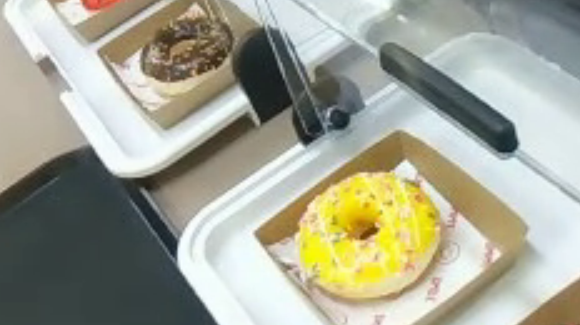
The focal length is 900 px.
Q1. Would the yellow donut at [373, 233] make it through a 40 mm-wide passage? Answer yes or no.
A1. no

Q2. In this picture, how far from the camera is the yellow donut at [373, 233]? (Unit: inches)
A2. 22.8 in

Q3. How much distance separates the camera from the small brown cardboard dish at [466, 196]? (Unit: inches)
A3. 22.9 in

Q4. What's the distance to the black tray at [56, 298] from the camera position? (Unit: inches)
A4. 26.5 in

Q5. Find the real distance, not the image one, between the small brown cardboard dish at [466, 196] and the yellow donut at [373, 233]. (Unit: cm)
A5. 6.5 cm

